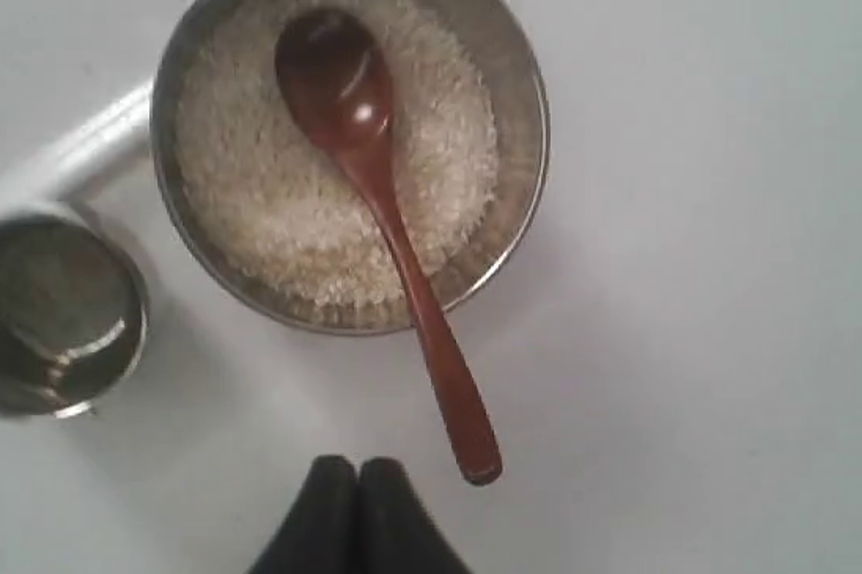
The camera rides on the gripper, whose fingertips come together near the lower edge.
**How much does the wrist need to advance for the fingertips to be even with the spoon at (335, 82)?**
about 18.2 centimetres

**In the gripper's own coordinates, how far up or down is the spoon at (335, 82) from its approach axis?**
up 6.3 centimetres

